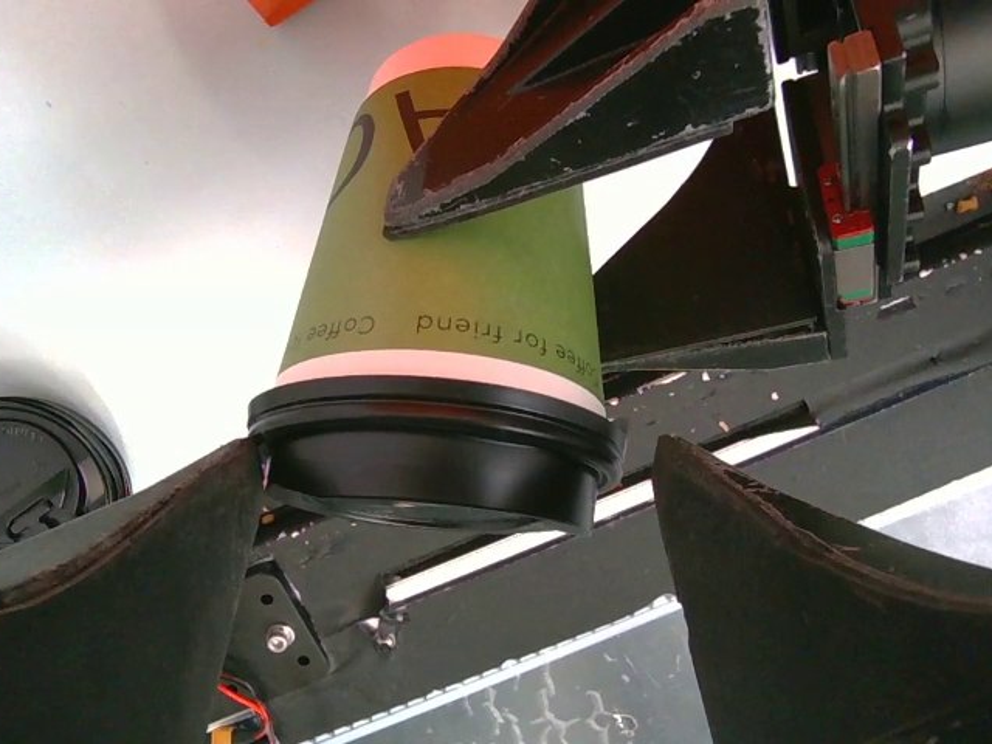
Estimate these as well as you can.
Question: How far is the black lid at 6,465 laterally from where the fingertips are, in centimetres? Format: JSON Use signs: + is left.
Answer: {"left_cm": 19.7}

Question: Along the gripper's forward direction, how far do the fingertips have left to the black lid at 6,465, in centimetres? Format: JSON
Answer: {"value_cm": 7.2}

